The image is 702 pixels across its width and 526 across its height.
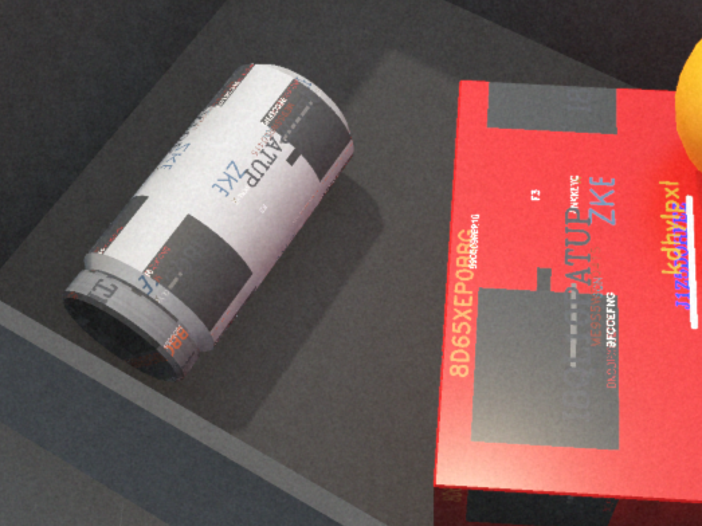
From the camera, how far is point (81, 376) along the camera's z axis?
385mm

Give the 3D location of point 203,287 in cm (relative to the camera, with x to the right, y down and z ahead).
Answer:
(-5.9, 1.0, 51.7)

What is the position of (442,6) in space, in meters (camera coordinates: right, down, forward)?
(0.047, -0.132, 0.646)

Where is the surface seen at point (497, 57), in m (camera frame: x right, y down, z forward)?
(0.073, -0.103, 0.630)

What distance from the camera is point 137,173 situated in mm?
609

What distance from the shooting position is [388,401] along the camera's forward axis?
547 millimetres

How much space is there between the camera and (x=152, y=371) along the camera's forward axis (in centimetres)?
54.4

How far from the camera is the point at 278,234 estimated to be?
54.2cm

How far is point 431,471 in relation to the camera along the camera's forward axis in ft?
1.745

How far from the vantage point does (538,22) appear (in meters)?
0.618

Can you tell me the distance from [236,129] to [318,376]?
0.368 ft

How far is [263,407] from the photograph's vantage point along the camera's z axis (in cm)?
55.0

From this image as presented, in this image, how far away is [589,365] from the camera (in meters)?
0.442
